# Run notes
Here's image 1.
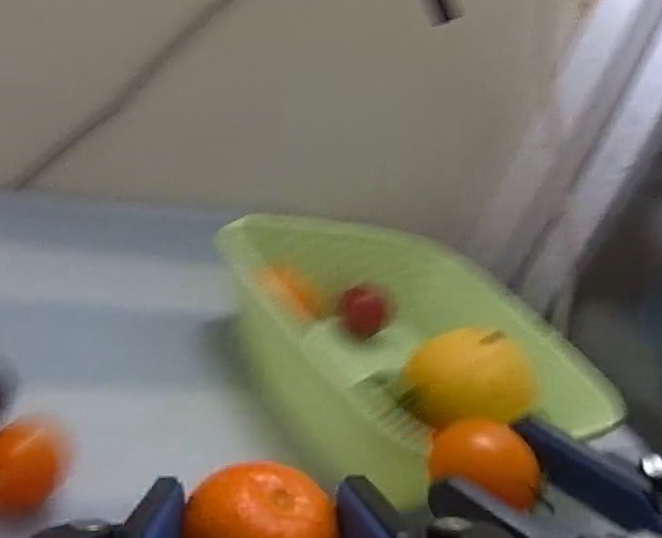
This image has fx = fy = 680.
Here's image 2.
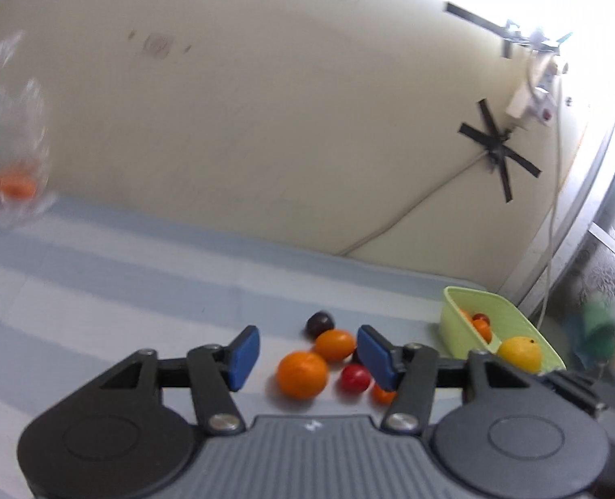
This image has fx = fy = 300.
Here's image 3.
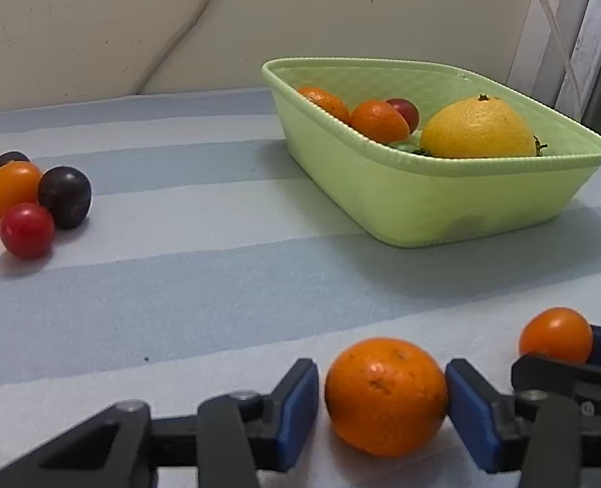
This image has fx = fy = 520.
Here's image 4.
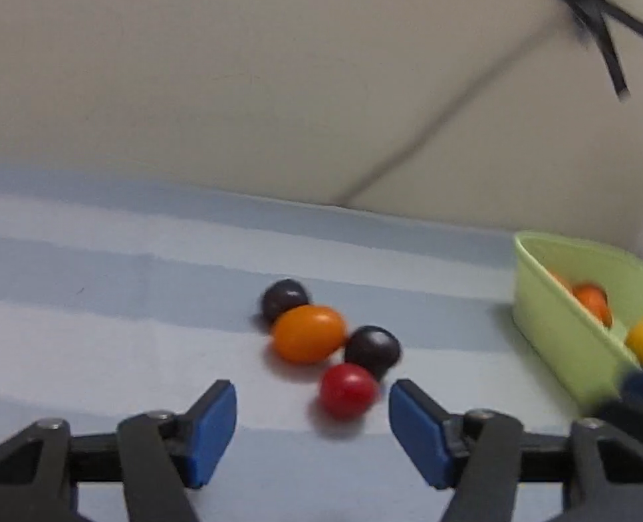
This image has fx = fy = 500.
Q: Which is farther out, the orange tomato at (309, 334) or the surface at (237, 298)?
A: surface at (237, 298)
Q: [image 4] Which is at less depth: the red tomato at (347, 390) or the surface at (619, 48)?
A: red tomato at (347, 390)
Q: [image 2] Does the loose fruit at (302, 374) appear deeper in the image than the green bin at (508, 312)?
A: no
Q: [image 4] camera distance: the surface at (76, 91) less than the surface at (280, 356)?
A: no
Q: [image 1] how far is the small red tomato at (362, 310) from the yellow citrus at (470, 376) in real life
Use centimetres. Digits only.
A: 9.4
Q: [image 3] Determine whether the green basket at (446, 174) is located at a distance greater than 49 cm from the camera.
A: no
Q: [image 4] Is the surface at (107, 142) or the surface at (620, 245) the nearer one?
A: surface at (107, 142)
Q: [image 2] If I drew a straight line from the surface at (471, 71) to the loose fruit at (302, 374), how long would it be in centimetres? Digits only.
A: 43.8
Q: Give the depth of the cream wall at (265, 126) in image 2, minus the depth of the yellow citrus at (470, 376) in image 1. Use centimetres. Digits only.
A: 4.6
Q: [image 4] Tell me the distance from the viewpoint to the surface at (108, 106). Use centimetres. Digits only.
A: 34.1
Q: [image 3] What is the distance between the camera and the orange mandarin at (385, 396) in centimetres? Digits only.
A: 13.0
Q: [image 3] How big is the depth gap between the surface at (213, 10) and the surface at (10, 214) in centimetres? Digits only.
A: 21.3
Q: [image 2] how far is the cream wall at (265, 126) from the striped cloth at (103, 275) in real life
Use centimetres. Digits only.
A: 24.3
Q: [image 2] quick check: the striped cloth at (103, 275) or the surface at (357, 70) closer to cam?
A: striped cloth at (103, 275)
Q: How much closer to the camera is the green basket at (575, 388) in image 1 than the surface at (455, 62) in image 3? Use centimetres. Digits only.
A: 18.9
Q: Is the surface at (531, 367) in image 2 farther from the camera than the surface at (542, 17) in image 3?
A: no
